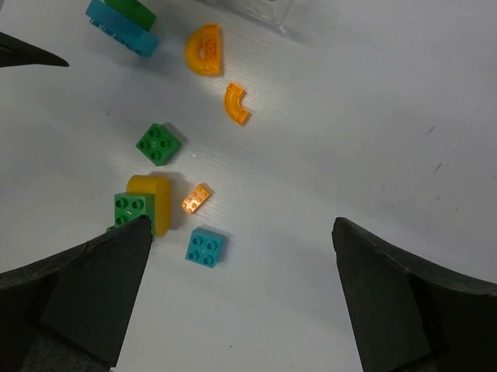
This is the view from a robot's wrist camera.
Question: Say the depth of pixel (81, 24). Give it in cm. Just the number.
Answer: 34.4

Question: For this photo, is pixel (448, 347) or pixel (0, 113) closer to the camera?
Answer: pixel (448, 347)

Question: Where along the depth axis is the small orange brick located at (196, 199), counting from the camera? Give it in cm. Just the number.
Answer: 33.2

Question: The green brick located at (133, 209): more than 40 centimetres from the lens or not?
Answer: no

Question: Distance of pixel (448, 347) relative to the green brick located at (133, 209)? Give it in cm. Just the number.
Answer: 27.0

Question: how far is pixel (262, 166) from the small orange brick located at (196, 199) in real life
Give it in cm. Just the number.
Answer: 7.7

